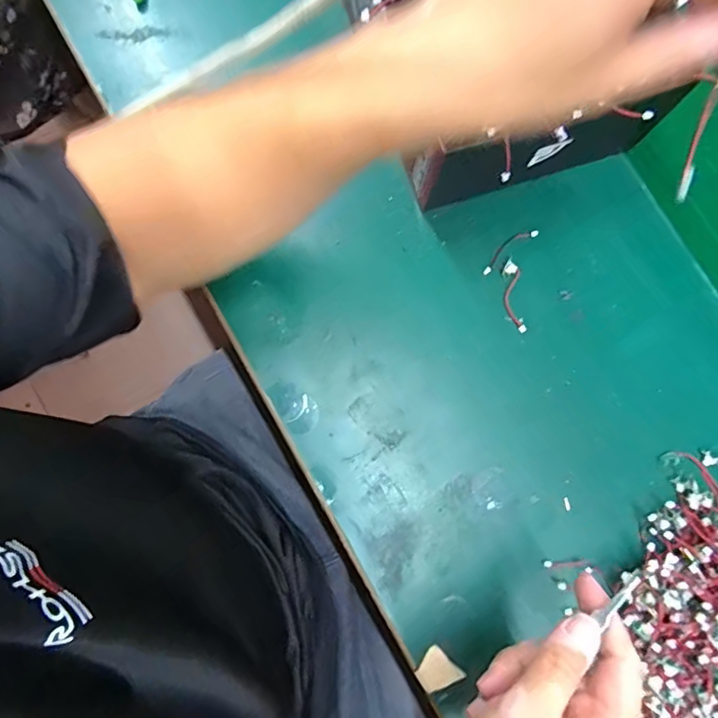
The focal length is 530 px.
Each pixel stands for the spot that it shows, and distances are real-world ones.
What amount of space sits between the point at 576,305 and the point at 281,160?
0.262 meters

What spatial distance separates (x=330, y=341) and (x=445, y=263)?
0.108 m

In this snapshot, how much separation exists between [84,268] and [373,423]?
216 millimetres

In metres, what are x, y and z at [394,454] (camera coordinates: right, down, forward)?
(0.026, 0.070, 0.390)

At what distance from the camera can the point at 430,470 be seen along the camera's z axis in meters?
0.388

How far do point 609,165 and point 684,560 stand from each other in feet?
0.972

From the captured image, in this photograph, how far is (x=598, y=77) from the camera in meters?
0.205

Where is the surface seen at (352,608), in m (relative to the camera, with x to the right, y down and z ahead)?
(-0.006, 0.249, 0.528)

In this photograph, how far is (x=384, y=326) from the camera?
40.5cm

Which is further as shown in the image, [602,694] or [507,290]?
[507,290]

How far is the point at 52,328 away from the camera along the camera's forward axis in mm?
275

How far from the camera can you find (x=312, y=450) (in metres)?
0.388

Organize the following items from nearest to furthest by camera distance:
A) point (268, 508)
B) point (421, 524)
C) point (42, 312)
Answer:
point (42, 312) → point (421, 524) → point (268, 508)

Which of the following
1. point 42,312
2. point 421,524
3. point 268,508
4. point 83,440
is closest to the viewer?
point 42,312

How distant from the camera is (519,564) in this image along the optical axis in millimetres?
381

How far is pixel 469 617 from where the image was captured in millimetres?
376

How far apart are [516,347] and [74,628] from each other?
32.3 cm

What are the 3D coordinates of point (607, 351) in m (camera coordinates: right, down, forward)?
(0.190, -0.006, 0.405)

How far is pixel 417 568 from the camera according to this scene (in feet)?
1.231

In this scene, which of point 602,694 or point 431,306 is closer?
point 602,694

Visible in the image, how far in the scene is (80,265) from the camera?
275 mm
